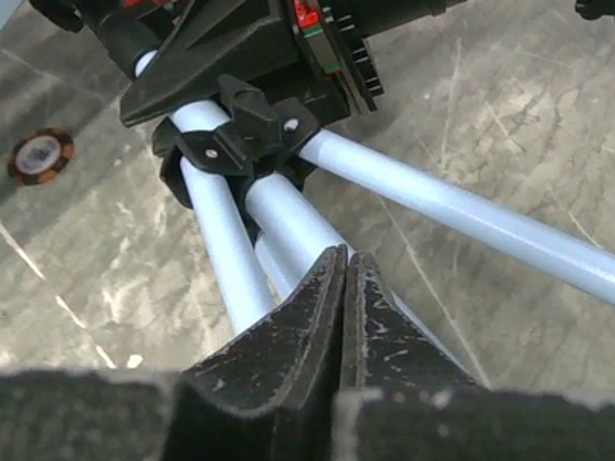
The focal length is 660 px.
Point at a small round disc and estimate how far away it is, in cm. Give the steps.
Position in the image: (38, 157)
Edge pixels: (13, 180), (68, 134)
Span in the image = √((68 - 13)² + (180 - 134)²) = 72 px
True span ≈ 4.0 cm
Depth = focal length · true span / span in the image = 660 · 4.0 / 72 = 36.7 cm
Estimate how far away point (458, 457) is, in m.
0.032
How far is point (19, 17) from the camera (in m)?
0.460
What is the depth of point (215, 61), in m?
0.254
